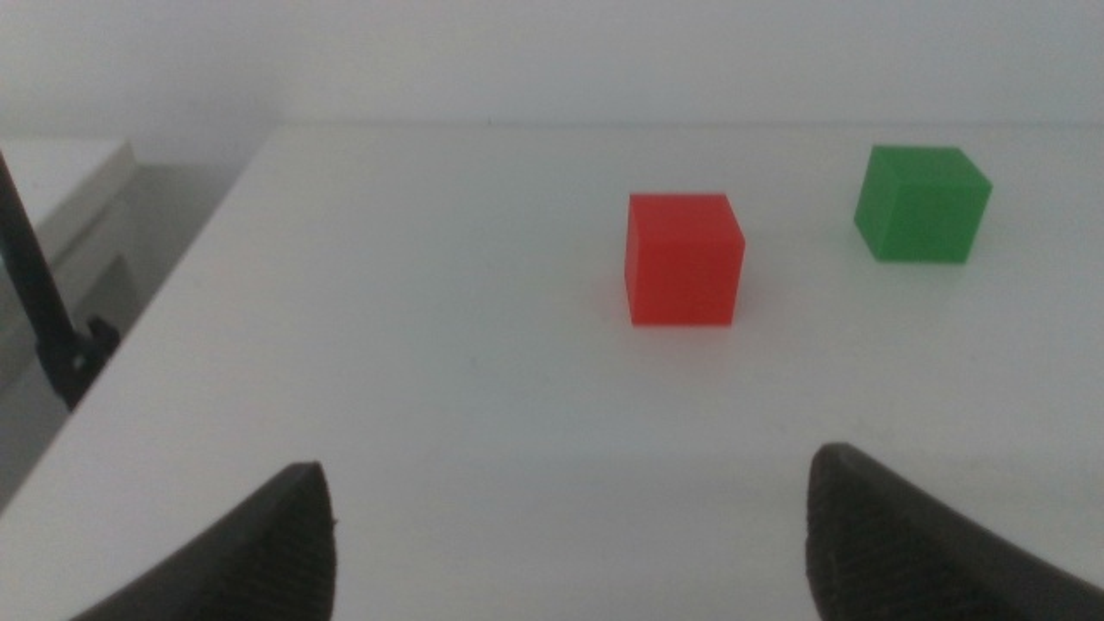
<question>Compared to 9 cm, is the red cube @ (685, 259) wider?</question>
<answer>no</answer>
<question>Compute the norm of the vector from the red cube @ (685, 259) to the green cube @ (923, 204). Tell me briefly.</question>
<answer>About 15.1 cm, straight-line.</answer>
